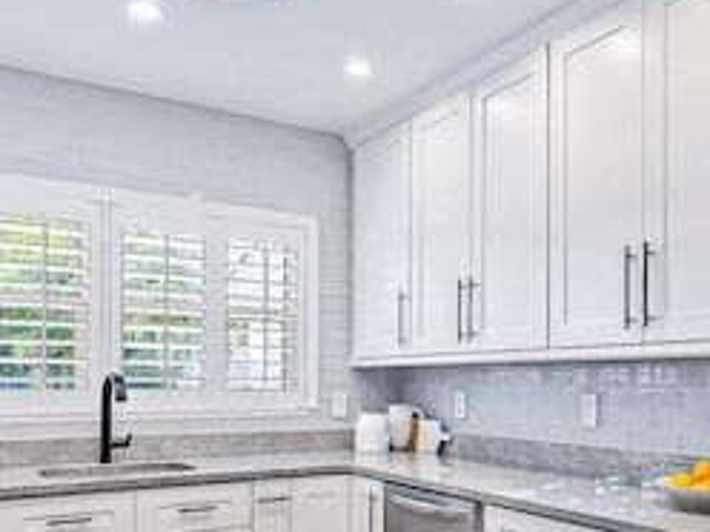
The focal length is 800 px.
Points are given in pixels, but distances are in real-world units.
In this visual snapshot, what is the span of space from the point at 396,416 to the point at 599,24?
210 centimetres

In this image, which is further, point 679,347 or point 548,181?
point 548,181

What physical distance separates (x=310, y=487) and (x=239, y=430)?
2.21ft

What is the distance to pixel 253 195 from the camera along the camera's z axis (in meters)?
4.08

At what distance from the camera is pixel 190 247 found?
12.7 ft

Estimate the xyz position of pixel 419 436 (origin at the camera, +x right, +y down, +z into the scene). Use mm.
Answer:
(327, 857, 3891)

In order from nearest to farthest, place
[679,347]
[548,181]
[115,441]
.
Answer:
1. [679,347]
2. [548,181]
3. [115,441]

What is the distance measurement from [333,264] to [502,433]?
1.32 meters

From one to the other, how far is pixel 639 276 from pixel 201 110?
2351 millimetres

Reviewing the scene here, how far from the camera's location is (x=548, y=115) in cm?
295

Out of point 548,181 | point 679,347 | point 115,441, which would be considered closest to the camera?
point 679,347

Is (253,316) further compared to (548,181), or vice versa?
(253,316)

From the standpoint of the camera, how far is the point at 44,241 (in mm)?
3579

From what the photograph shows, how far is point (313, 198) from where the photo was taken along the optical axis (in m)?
4.24

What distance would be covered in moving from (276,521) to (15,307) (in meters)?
1.38

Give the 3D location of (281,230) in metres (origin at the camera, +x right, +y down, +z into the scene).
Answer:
(-0.34, -0.15, 4.10)

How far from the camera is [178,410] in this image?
3.74 m

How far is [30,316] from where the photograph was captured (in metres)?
3.51

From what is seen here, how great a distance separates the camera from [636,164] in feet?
8.28

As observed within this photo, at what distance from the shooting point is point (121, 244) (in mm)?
3722

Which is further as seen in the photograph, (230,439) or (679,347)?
(230,439)

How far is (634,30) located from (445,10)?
69 centimetres

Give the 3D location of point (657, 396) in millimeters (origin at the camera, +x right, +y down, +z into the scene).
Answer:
(1108, 474, 2763)
